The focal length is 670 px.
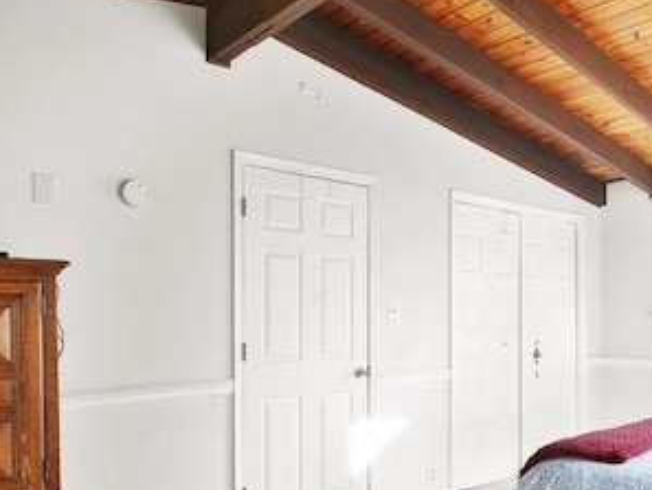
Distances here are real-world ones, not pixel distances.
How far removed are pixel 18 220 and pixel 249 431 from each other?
1478mm

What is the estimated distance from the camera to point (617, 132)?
4.68 m

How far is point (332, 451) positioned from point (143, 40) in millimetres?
2379

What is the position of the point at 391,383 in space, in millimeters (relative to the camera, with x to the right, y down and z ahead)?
(425, 879, 4140)

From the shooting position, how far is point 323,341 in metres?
3.87

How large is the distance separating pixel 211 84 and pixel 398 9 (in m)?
1.03

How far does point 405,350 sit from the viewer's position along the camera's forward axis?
4.23 meters

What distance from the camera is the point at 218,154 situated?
3613 mm

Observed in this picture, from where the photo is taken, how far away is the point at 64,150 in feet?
10.5

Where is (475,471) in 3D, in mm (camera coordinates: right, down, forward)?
(1079, 1631, 4571)

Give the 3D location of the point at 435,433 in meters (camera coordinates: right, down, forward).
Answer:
(0.75, 1.28, 4.34)

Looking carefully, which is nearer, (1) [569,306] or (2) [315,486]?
(2) [315,486]

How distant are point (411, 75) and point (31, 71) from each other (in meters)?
2.12

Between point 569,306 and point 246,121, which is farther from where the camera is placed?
point 569,306

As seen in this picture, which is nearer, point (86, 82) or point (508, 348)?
point (86, 82)

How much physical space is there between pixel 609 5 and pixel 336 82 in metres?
1.57

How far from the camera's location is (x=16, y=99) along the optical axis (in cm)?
311

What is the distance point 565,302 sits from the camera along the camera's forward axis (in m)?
5.27

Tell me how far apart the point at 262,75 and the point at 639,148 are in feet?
9.47

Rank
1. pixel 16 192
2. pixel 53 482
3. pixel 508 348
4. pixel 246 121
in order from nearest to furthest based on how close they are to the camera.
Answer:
pixel 53 482 → pixel 16 192 → pixel 246 121 → pixel 508 348

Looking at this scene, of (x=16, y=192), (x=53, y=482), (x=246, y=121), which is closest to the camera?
(x=53, y=482)

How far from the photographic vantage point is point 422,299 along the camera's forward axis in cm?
434

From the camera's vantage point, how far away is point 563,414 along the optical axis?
5.19m
